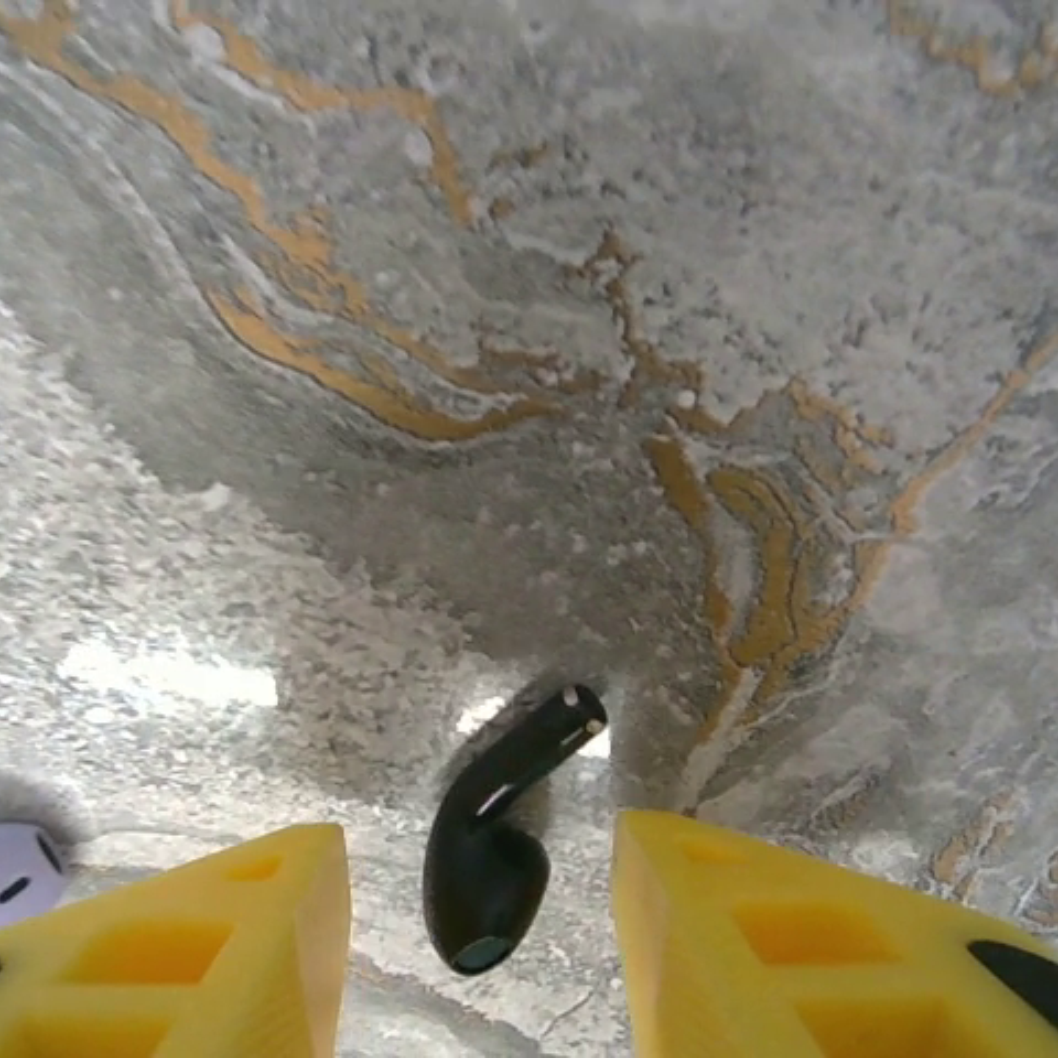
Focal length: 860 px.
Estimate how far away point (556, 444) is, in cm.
8.4
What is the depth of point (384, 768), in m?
0.100
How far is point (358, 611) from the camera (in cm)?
9.3
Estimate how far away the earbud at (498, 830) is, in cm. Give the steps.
True span ≈ 3.2 cm
Edges: (450, 965), (545, 701)
Span in the image = √((545 − 450)² + (965 − 701)²) = 281 px
Distance from the camera = focal length × true span / span in the image = 860 × 3.2 / 281 = 9.8 cm
